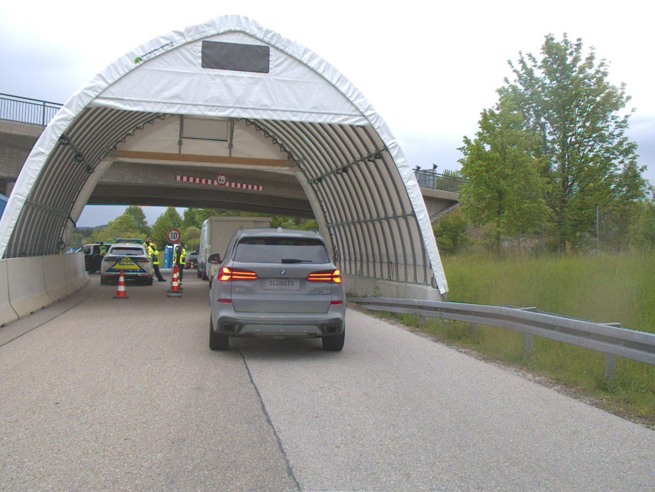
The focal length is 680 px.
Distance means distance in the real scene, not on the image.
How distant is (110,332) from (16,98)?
72.9 feet

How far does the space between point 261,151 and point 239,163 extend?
999mm

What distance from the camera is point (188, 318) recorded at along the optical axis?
1399cm

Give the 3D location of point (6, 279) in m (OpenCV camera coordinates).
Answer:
(-6.19, 0.62, 12.88)

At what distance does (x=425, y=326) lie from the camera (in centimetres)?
1325

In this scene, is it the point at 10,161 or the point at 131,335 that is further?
the point at 10,161

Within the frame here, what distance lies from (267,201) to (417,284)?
30640 millimetres

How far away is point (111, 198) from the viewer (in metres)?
45.4

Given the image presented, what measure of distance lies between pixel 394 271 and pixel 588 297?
28.1ft

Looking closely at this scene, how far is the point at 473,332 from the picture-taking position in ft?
39.4

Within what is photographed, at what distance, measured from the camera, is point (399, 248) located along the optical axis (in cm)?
1987

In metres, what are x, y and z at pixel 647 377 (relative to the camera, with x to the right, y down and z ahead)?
(3.72, 1.46, 8.00)

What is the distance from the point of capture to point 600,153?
3266cm

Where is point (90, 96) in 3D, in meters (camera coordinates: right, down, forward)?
(-5.34, -3.22, 15.12)

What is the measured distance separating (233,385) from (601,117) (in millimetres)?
27013

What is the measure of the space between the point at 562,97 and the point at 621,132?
145 inches

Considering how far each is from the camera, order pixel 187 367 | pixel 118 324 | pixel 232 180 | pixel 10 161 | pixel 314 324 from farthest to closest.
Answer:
pixel 232 180 > pixel 10 161 > pixel 118 324 > pixel 314 324 > pixel 187 367

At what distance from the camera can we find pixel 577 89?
3064cm

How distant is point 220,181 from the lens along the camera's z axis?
39.1m

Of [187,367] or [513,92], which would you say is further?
[513,92]

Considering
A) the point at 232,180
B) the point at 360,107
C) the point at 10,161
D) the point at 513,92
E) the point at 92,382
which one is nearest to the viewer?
the point at 92,382

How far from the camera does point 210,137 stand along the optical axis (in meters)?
25.7
